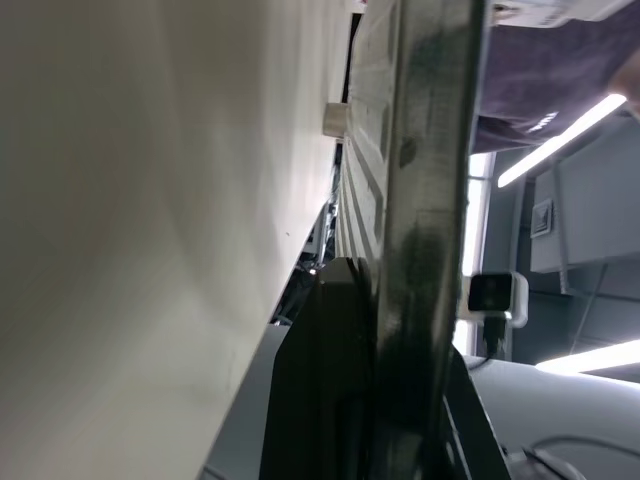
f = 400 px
The spot at pixel (298, 334) has a depth from the camera of 6.8 centimetres.
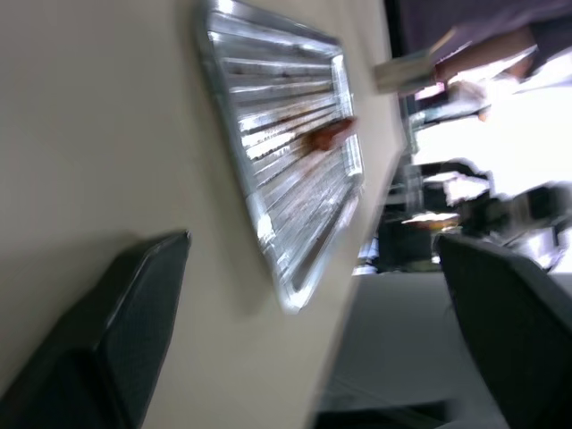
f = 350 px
The spot at pixel (316, 175) has a depth from the camera of 24.4 centimetres.
